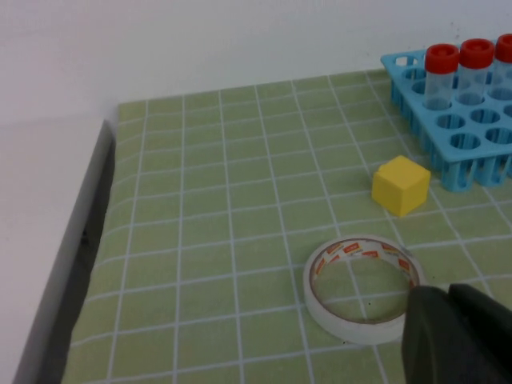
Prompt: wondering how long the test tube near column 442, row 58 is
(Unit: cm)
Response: It's about 6.5 centimeters long.

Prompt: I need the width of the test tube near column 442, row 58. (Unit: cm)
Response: Probably around 2.5 centimeters.

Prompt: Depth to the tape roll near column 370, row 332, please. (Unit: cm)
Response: 36.0 centimeters from the camera.

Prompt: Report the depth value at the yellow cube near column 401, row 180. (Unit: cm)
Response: Its depth is about 45.1 centimeters.

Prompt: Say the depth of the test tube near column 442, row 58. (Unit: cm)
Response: It's roughly 46.1 centimeters from the lens.

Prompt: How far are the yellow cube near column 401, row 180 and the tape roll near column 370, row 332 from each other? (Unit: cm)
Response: I get 15.5 centimeters.

